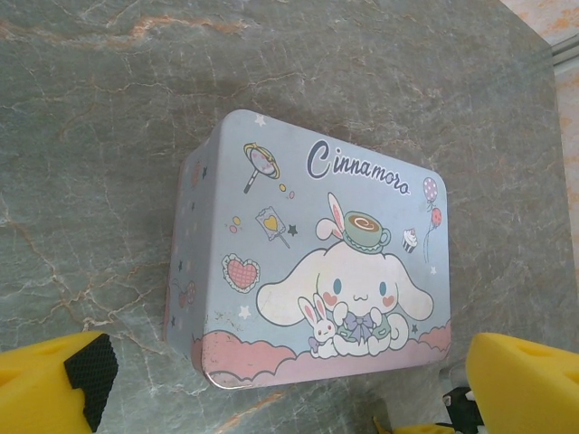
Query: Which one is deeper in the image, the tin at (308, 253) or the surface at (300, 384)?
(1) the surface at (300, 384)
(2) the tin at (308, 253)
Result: 1
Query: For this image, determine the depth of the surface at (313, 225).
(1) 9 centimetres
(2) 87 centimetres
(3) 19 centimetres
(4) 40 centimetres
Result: 3
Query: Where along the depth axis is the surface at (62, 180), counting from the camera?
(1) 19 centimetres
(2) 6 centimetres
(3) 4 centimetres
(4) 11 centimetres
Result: 1
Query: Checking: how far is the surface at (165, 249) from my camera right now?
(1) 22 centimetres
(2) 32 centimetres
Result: 1
